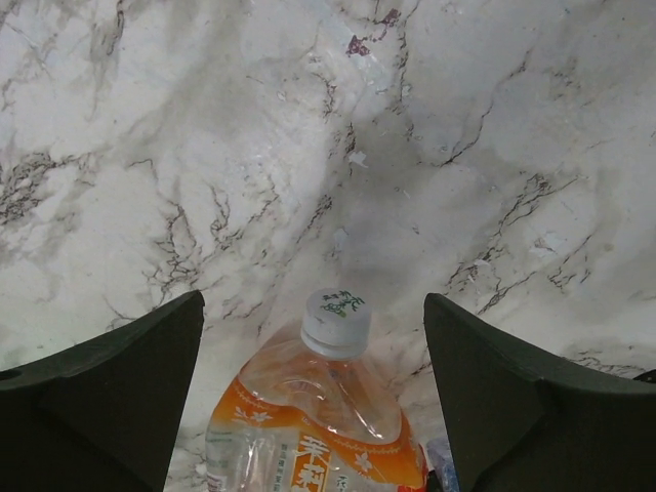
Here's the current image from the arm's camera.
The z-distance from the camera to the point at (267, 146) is 19.0 cm.
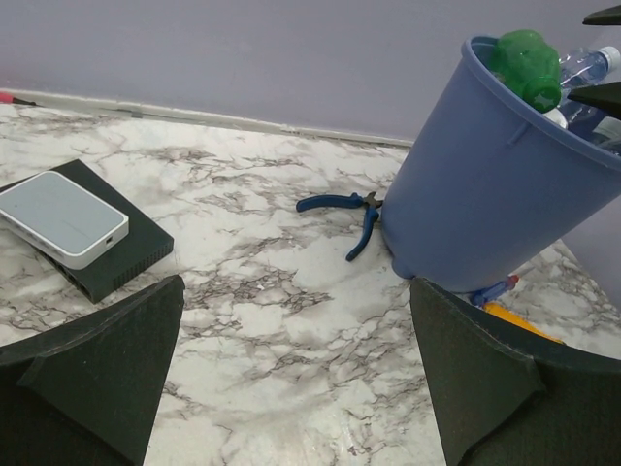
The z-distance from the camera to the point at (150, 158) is 52.0 cm.
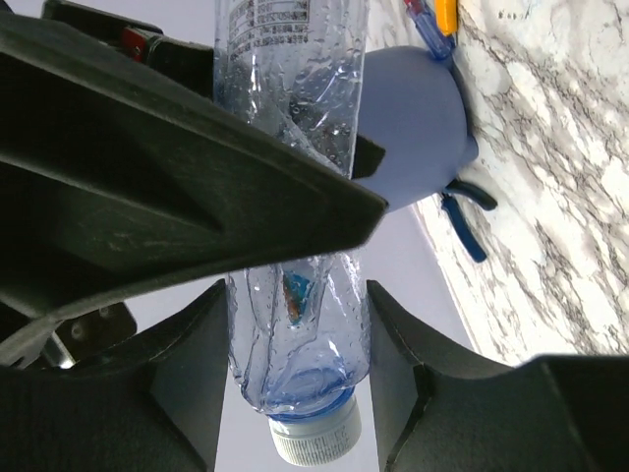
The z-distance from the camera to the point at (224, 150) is 8.0 cm.
